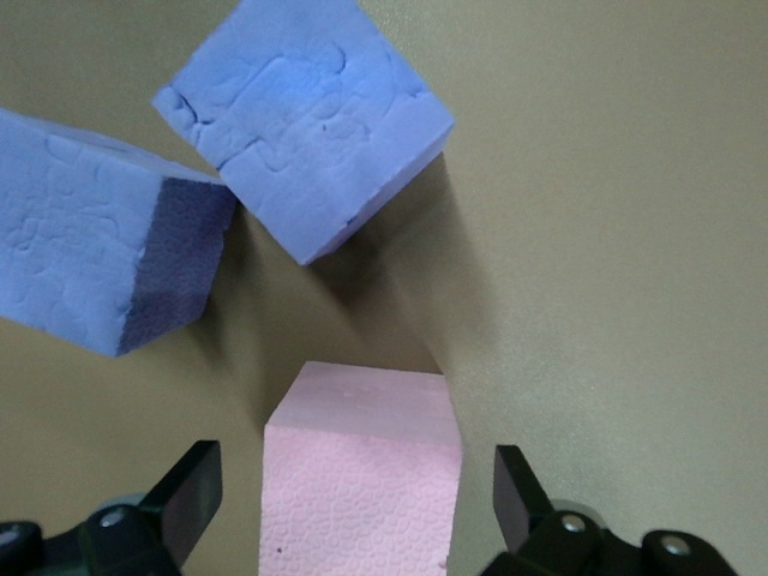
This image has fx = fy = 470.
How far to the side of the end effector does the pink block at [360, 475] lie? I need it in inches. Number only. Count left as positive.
-0.1

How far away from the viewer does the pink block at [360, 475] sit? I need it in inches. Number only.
5.5

